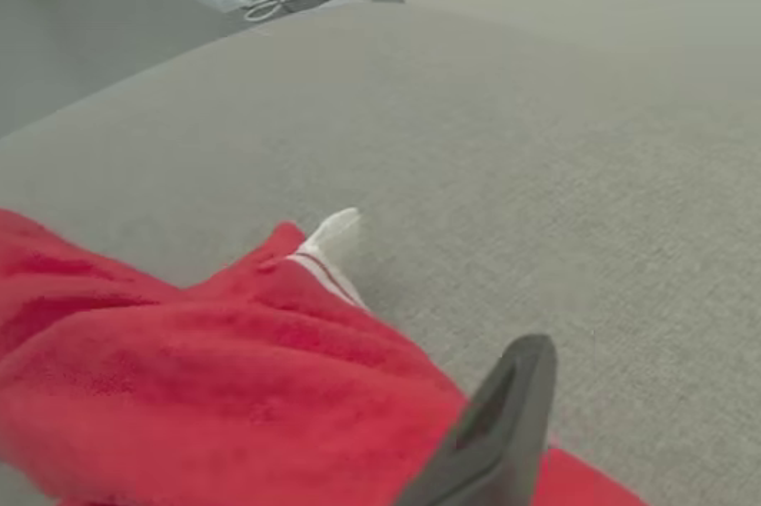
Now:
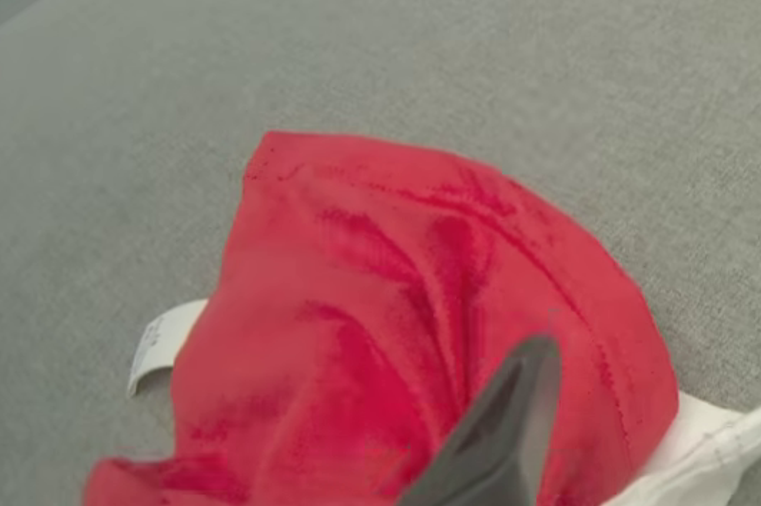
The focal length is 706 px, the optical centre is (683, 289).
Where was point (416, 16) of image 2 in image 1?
[404, 175]
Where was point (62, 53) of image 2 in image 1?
[52, 180]
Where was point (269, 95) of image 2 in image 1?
[253, 241]
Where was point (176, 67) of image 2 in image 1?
[165, 206]
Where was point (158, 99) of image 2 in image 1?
[142, 235]
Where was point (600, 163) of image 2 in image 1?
[566, 332]
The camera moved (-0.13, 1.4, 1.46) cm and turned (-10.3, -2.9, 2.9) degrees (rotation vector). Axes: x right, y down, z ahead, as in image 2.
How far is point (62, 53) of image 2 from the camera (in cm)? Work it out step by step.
Same point in image 1: (52, 180)
Lens distortion: too large to triangulate
Depth: about 35.1 cm
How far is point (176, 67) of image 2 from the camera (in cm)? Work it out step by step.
Same point in image 1: (165, 206)
Lens distortion: too large to triangulate
Depth: about 31.5 cm
